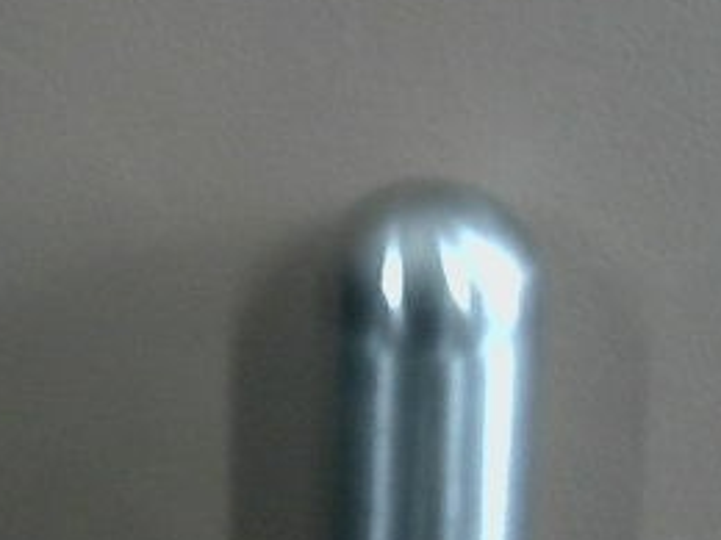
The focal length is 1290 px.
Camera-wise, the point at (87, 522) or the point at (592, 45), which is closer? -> The point at (592, 45)
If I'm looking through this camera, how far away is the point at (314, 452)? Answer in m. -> 0.163 m
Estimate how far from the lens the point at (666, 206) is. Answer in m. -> 0.145 m
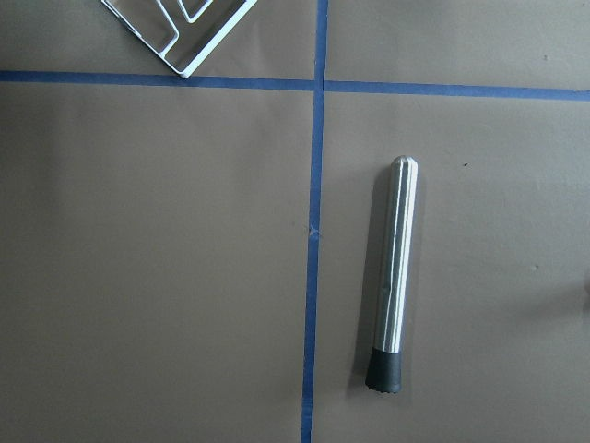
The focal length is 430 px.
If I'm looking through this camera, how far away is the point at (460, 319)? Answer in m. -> 0.395 m
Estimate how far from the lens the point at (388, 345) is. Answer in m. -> 0.376 m
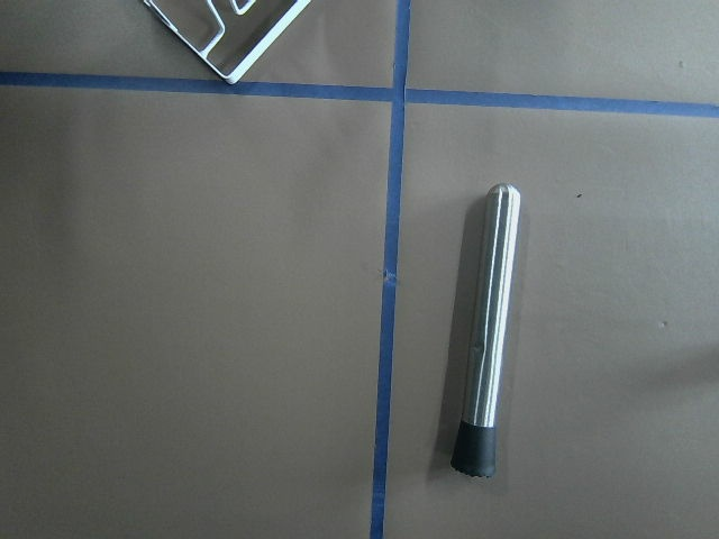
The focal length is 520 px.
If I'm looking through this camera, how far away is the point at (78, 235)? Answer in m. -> 0.382 m
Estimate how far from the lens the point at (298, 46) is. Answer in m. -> 0.377 m
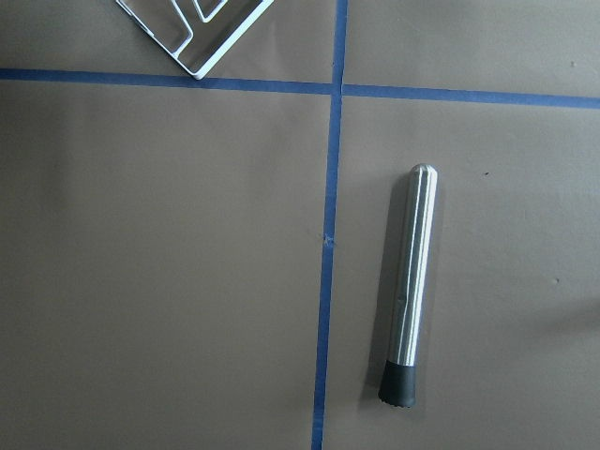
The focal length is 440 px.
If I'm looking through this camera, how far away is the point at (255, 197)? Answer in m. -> 0.385 m
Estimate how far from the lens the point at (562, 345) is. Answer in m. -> 0.390 m
